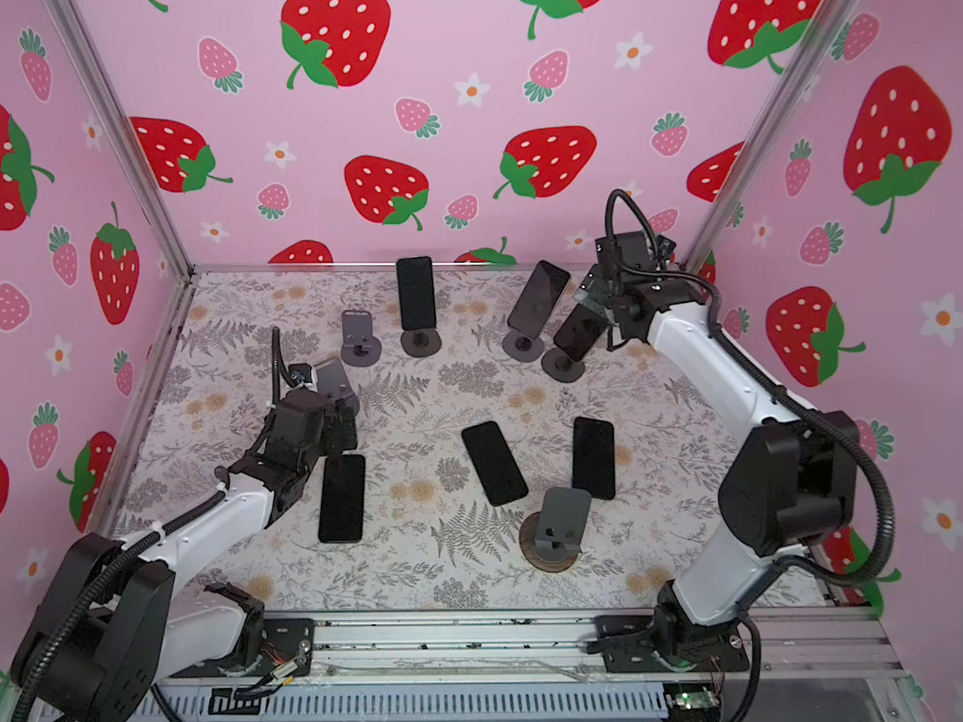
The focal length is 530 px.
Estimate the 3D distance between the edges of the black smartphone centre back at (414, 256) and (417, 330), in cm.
14.5
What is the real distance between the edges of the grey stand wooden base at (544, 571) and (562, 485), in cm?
15.6
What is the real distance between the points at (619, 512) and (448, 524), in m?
0.284
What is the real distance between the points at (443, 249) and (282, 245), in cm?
37.6
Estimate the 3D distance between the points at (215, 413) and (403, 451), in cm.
36.4
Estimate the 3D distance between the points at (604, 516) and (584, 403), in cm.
21.4
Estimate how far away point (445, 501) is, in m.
0.889
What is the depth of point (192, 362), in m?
1.070
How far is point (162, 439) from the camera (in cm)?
96.7
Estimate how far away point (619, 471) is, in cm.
92.4
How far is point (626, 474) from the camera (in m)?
0.920
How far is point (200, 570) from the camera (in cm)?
51.7
